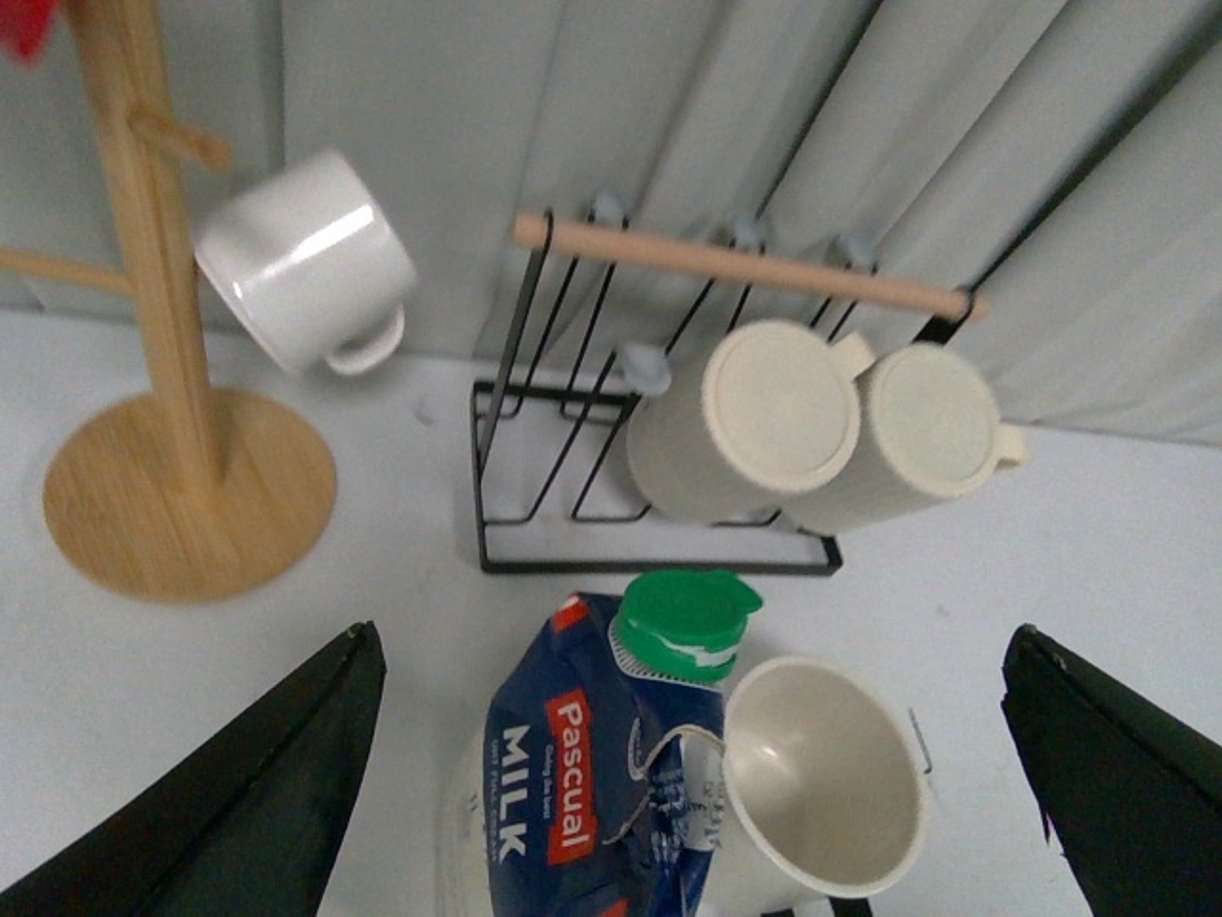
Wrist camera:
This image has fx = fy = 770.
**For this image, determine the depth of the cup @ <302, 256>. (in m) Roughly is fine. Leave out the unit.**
0.29

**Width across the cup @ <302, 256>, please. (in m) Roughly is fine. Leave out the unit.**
0.07

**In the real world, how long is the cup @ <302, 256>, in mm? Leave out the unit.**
93

